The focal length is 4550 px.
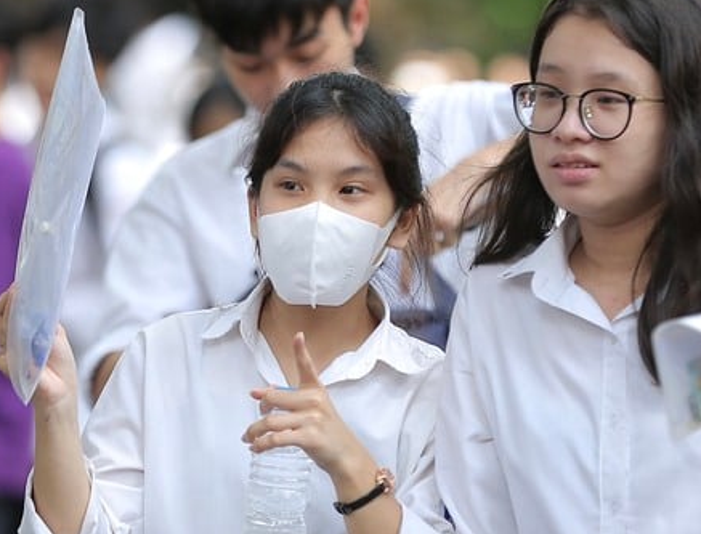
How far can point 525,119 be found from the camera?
639 cm

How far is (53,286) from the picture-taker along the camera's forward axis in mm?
5899

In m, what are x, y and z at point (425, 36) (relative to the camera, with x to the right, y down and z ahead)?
(0.57, -1.75, 34.52)

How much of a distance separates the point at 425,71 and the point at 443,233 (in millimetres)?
14145

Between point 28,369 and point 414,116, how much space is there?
2.05 metres

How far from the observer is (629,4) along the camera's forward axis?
20.2ft

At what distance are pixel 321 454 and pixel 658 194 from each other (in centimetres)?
67

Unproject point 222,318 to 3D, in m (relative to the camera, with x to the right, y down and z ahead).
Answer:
(-0.19, 0.07, 6.60)

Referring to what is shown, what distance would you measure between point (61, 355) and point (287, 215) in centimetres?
37

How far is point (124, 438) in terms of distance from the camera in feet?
21.4

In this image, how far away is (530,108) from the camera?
6.37 metres

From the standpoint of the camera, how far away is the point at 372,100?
21.6ft

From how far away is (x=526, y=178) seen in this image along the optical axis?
6733 mm

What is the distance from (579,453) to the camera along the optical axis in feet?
20.0

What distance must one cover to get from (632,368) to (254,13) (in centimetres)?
244

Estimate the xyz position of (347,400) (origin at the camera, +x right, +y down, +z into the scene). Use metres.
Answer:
(0.00, 0.19, 6.45)

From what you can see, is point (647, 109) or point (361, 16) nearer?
point (647, 109)

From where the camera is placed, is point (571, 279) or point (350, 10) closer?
point (571, 279)

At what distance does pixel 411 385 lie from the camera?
6572mm

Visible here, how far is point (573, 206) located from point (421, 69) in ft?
51.2

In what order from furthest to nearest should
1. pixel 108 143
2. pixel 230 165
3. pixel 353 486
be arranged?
pixel 108 143 > pixel 230 165 > pixel 353 486

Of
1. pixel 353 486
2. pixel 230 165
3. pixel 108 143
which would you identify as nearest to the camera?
pixel 353 486
